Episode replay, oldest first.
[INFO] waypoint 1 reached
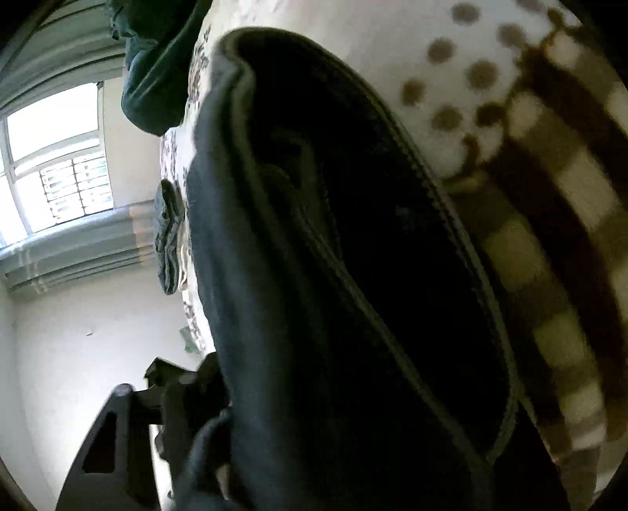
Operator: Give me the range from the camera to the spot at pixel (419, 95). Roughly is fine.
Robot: 7 cm
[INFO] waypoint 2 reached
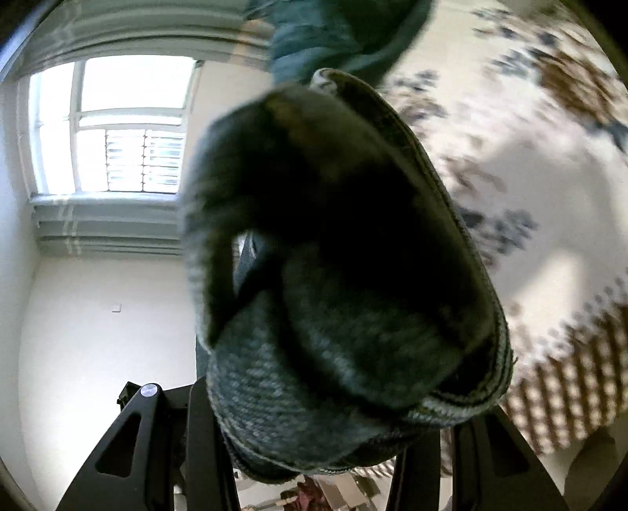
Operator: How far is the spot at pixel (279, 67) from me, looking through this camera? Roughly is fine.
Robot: 73 cm
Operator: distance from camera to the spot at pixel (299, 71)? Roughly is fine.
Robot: 63 cm
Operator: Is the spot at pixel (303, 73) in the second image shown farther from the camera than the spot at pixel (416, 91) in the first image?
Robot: Yes
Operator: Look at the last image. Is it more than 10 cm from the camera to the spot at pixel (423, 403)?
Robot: No
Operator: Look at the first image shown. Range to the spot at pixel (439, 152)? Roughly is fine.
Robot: 7 cm
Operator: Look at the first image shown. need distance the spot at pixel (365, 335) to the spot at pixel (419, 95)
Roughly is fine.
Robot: 9 cm
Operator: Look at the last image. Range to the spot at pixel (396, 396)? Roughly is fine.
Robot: 5 cm
